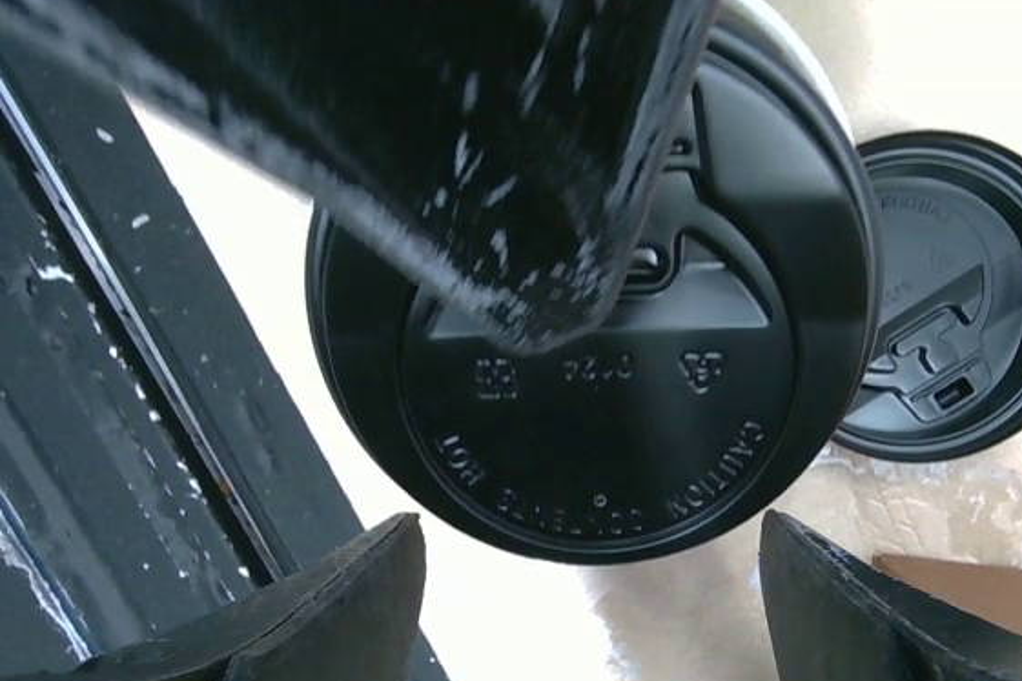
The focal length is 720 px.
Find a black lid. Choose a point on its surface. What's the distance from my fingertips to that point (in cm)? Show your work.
Where the fingertips would meet: at (590, 529), depth ~ 14.9 cm
Black lid: at (986, 317), depth ~ 21.0 cm
Ahead = object depth - fingertip depth = 21.0 - 14.9 = 6.1 cm
Right of the fingertips ~ 11.6 cm
Down from the fingertips ~ -5.5 cm
Straight-line distance = sqrt(ahead**2 + right**2 + down**2) = sqrt(6.1**2 + 11.6**2 + (-5.5)**2) = 14.2 cm
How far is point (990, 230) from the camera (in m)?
0.21
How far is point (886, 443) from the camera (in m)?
0.21
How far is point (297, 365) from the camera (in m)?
0.23
